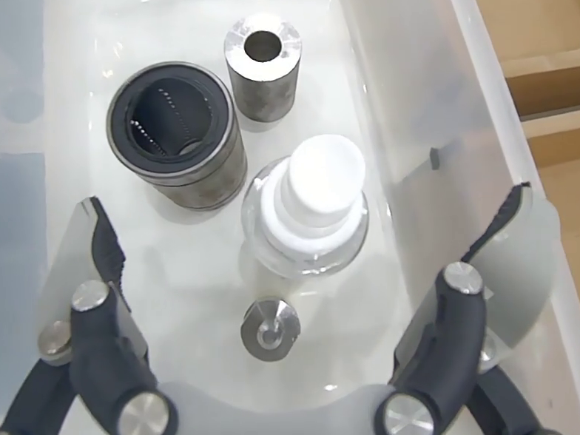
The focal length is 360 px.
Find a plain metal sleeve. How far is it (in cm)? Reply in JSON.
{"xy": [265, 70], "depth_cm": 16.9}
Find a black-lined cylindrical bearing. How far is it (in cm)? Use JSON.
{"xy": [174, 144], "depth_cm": 19.5}
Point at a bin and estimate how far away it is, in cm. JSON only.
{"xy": [467, 23], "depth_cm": 12.6}
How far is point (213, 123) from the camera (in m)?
0.139
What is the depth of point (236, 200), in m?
0.204
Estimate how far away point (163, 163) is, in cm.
13.7
